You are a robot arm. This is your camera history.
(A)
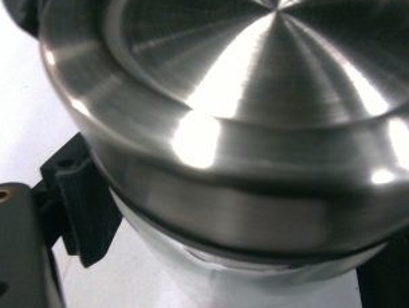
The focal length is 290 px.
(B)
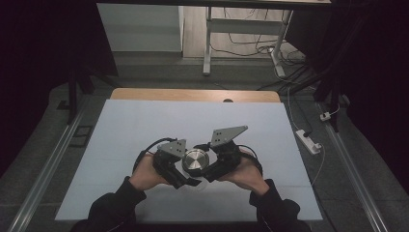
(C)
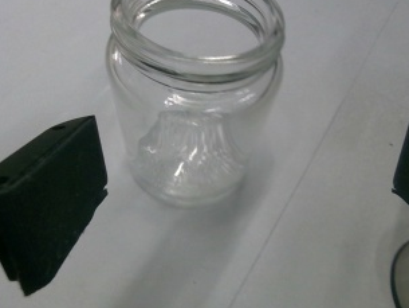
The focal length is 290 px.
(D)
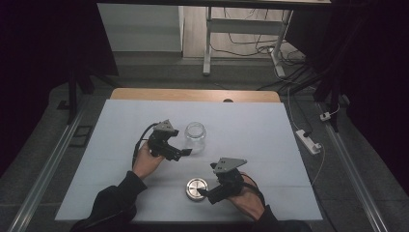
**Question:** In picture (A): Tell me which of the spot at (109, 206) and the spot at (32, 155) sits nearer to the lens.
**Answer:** The spot at (109, 206) is in front.

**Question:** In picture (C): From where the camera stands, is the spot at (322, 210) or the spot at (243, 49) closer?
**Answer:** Closer: the spot at (322, 210)

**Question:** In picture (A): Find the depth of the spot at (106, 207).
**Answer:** It's about 89 mm away.

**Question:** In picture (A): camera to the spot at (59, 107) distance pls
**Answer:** The camera is 276 mm from the spot at (59, 107).

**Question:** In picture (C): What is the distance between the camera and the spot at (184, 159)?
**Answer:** About 189 mm from the camera.

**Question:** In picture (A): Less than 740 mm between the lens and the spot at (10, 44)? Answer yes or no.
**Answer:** yes

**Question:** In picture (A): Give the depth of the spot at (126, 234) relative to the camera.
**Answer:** Maybe 213 mm.

